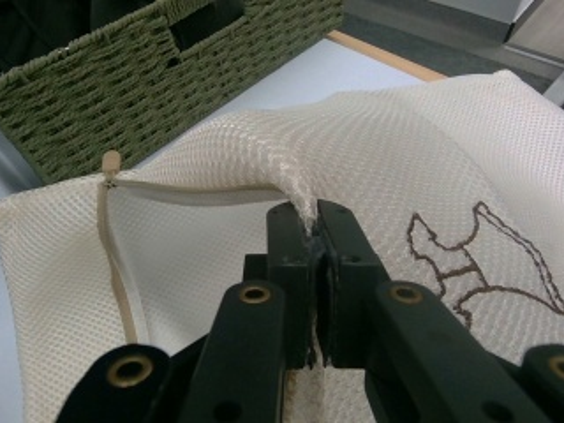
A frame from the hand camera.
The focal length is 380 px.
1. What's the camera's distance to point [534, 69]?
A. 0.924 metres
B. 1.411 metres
B
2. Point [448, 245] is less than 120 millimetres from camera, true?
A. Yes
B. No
B
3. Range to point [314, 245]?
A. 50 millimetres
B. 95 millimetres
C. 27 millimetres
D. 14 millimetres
B
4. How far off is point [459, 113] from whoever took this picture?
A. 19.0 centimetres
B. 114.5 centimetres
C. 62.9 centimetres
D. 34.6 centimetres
D
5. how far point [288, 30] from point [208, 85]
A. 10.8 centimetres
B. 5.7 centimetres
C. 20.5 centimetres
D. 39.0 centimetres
A
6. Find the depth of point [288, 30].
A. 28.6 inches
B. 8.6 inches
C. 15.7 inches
C
